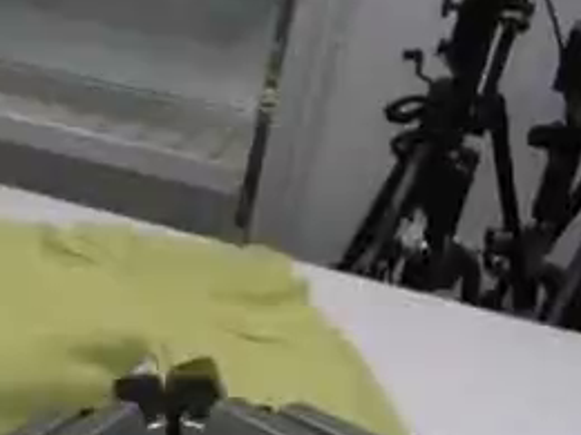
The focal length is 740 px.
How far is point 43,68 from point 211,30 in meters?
0.337

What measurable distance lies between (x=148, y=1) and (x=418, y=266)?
68.5 cm

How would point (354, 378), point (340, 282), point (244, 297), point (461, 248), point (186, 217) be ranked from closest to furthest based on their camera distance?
point (354, 378)
point (244, 297)
point (340, 282)
point (461, 248)
point (186, 217)

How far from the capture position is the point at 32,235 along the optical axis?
19.47 inches

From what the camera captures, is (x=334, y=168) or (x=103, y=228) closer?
(x=103, y=228)

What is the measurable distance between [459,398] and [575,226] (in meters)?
0.831

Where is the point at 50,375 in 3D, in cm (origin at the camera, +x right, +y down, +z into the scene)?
(-11.3, 7.5, 33.3)

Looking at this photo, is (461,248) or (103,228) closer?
(103,228)

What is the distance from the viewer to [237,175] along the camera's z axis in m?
0.989

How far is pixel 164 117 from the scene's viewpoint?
1220 millimetres

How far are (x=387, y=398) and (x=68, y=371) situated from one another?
0.540 feet

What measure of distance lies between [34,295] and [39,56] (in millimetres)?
1077

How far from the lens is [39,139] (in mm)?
1018

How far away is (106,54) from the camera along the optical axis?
135.4cm

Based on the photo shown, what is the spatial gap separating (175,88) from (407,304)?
0.927 meters

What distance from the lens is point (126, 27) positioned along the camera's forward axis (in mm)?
1338

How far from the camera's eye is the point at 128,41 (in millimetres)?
1343

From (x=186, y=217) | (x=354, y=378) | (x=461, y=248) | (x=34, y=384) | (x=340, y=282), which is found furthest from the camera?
(x=186, y=217)

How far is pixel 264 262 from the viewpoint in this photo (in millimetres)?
523

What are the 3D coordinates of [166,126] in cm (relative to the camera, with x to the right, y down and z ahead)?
(-19.9, -14.5, 116.8)

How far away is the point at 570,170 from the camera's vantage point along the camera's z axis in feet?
3.556

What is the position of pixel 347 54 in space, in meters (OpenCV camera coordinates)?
(0.099, -0.306, 1.444)

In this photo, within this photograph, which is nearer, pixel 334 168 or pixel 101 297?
pixel 101 297
